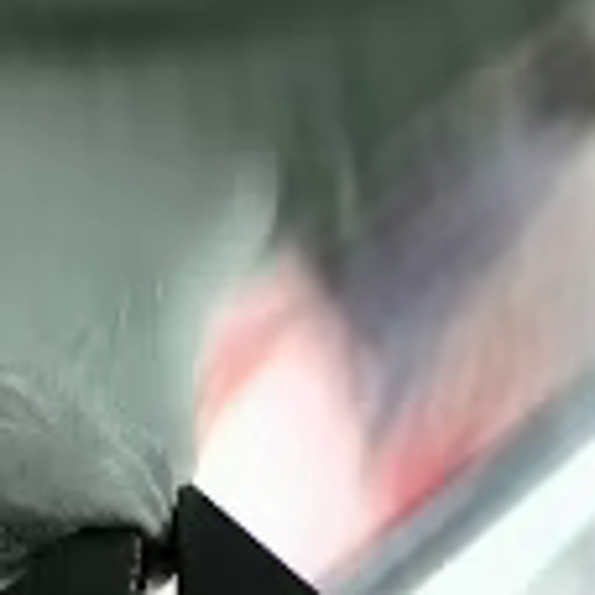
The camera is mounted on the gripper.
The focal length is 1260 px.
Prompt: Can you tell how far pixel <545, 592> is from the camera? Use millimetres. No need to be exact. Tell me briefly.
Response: Maybe 781 mm.

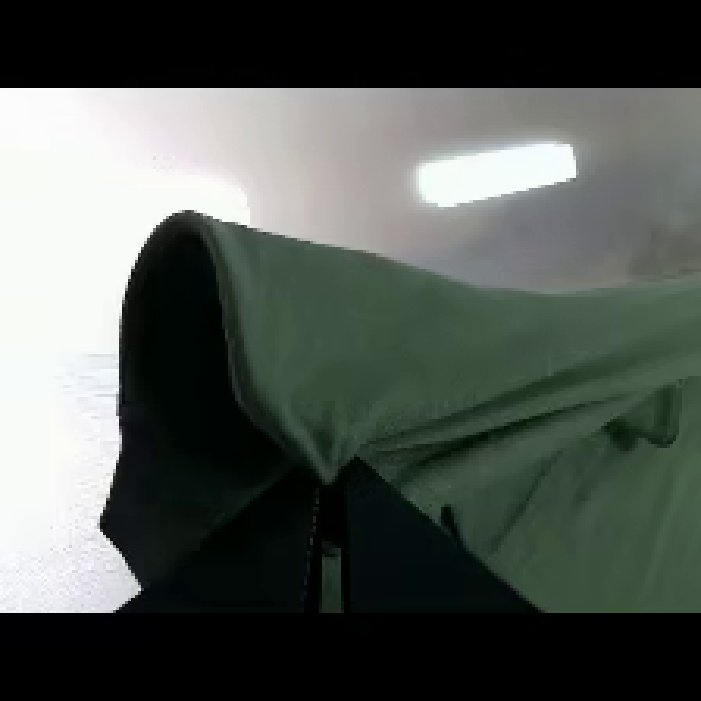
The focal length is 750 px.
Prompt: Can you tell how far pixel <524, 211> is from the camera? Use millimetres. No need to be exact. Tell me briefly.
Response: Maybe 307 mm.

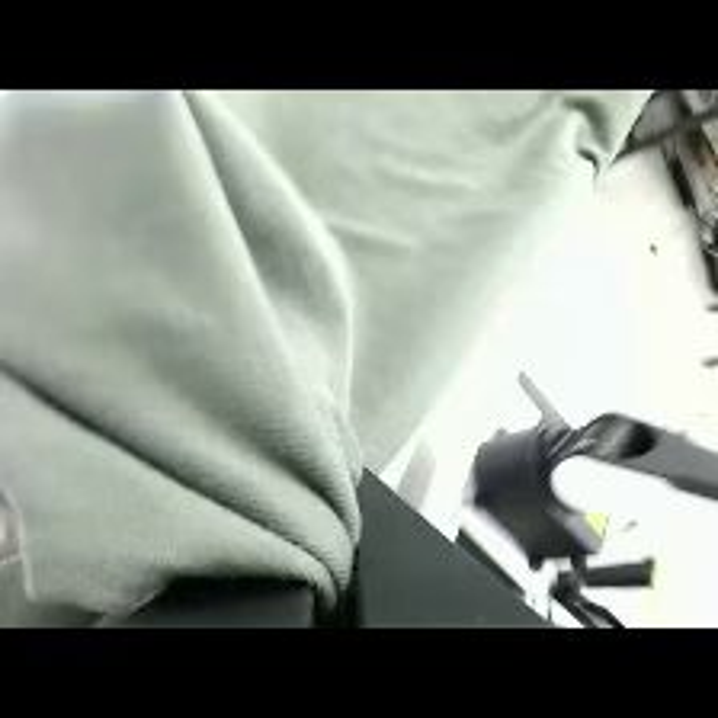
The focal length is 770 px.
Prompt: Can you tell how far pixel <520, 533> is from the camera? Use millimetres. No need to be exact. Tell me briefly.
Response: Maybe 768 mm.

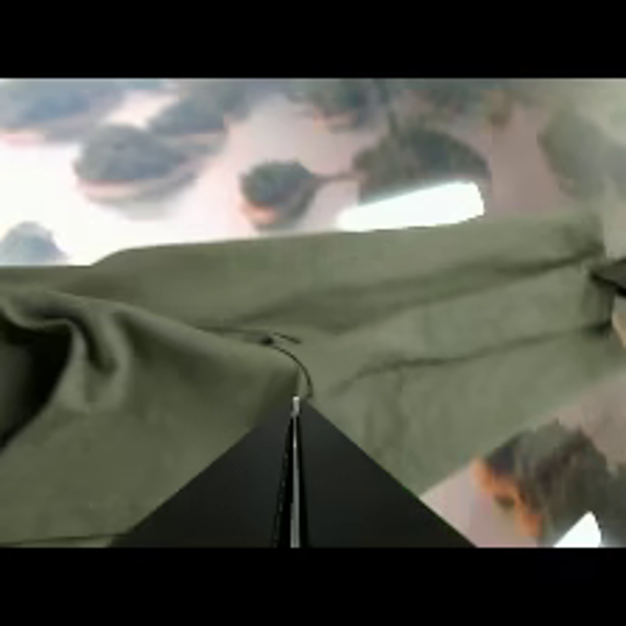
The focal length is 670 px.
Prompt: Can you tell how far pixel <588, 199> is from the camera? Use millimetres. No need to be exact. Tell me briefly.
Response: Maybe 733 mm.

